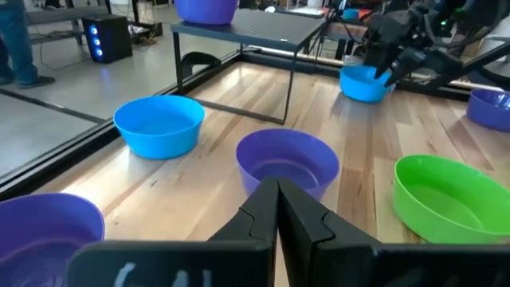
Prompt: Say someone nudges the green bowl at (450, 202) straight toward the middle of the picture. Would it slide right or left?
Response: left

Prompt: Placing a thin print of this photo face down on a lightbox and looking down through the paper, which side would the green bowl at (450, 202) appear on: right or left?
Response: left

